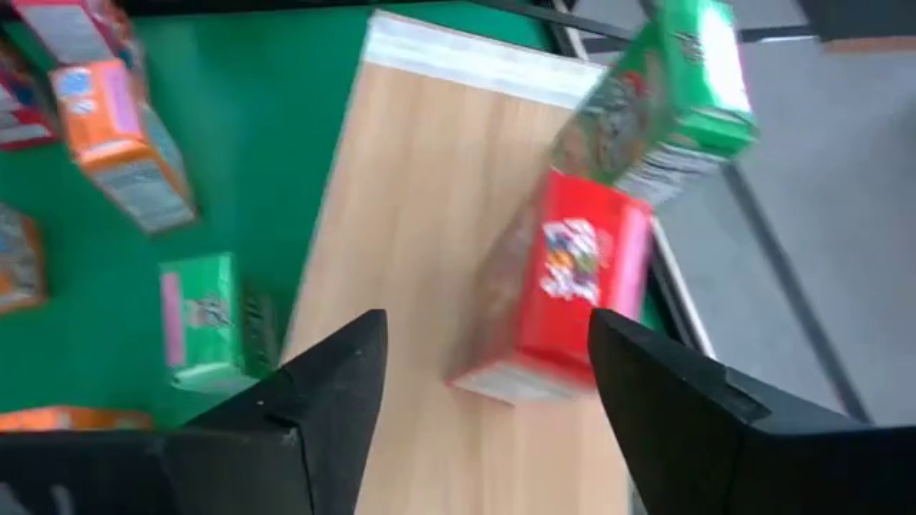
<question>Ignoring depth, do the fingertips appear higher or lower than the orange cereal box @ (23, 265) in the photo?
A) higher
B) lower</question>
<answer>B</answer>
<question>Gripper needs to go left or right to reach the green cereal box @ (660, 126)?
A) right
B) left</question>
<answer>A</answer>
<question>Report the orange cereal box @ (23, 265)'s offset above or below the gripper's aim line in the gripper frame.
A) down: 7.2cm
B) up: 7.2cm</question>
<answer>A</answer>
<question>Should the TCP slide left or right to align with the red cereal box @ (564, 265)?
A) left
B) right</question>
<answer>B</answer>
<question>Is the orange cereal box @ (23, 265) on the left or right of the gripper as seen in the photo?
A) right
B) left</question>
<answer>B</answer>
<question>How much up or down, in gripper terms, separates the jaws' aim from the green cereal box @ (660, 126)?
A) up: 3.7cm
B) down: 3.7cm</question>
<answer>A</answer>
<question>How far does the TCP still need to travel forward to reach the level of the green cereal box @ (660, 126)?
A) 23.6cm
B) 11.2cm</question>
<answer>B</answer>
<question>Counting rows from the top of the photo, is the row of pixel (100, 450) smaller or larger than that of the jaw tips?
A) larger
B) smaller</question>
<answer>A</answer>
